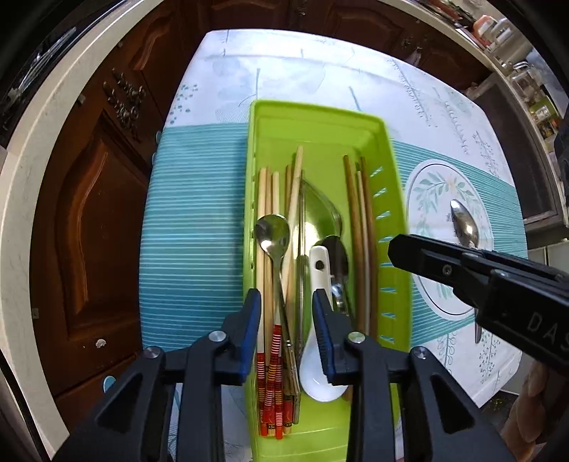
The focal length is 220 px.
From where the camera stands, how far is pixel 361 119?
16.0 cm

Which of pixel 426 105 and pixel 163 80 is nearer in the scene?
pixel 426 105

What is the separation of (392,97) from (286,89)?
15.7cm

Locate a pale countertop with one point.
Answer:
[32,171]

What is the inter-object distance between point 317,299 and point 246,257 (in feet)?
0.15

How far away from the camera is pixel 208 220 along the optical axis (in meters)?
0.17

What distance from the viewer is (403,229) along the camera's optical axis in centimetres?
14.3

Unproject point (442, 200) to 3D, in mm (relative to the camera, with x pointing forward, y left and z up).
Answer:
(211, -193, 50)

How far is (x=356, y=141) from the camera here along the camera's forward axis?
0.622 feet

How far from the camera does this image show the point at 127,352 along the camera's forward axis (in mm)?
248

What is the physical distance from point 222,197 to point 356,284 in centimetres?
13.4

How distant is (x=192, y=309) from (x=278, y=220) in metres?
0.10

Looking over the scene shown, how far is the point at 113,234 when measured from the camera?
10.12 inches

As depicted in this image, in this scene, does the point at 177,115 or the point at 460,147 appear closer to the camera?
the point at 177,115

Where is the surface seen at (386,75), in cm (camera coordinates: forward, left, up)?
(24.5, -16.5, 26.4)

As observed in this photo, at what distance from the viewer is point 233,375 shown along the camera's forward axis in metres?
0.07

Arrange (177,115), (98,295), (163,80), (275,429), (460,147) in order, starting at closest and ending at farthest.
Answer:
(275,429) → (177,115) → (98,295) → (460,147) → (163,80)

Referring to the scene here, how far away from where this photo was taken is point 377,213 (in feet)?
0.57
